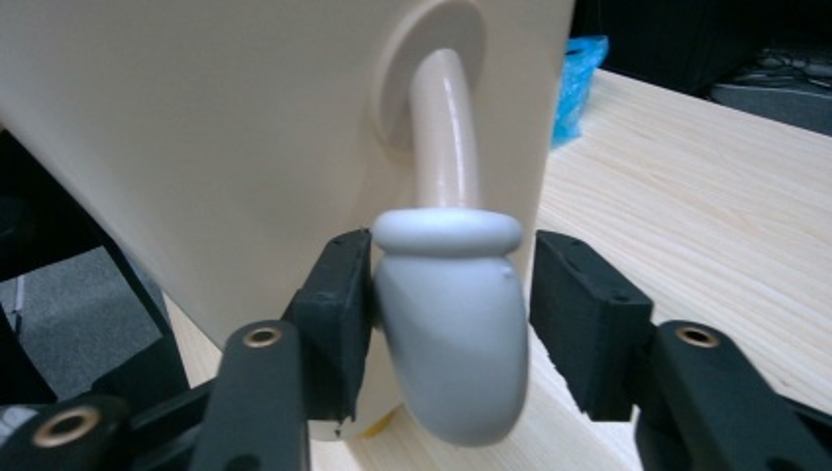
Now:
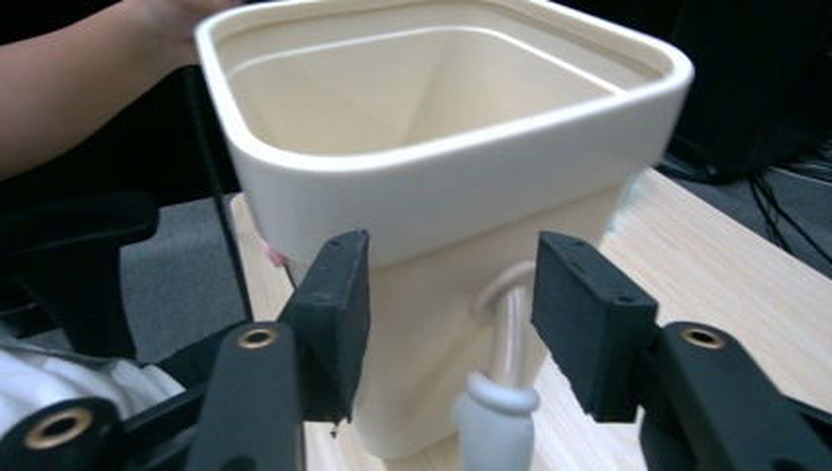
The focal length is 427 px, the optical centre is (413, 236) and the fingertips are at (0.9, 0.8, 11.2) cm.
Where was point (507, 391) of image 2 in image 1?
[458, 214]
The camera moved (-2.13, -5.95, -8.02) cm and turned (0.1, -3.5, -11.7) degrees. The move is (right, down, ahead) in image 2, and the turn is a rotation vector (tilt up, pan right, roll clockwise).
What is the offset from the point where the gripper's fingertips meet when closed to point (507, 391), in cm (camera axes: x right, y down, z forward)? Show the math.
Match in image 1: (458, 214)
Lens distortion: small
Without the rotation = (458, 214) rotated by (-0.1, 3.5, 11.7) degrees = (488, 227)
Parallax in y = 227 − 391 = -164 px
Pixels from centre = 227 − 236 = -9 px
Depth = (focal length × move down − pixels from centre × move ahead) ÷ parallax = (427 × (-5.95) − (-9) × (-8.02)) ÷ (-164) = (-2540.65 − 72.18) ÷ (-164) = -2612.83 ÷ (-164) = 15.9 cm
Right of the camera = (x − centre x) × depth ÷ focal length = (507 − 413) × 15.9 ÷ 427 = 3.5 cm
Down from the camera = (y − centre y) × depth ÷ focal length = (391 − 236) × 15.9 ÷ 427 = 5.8 cm
Offset = (right, down, depth) − fingertips = (3.5, 5.8, 15.9) − (0.9, 0.8, 11.2) = (2.6, 5.0, 4.7) cm
Between the fingers? no
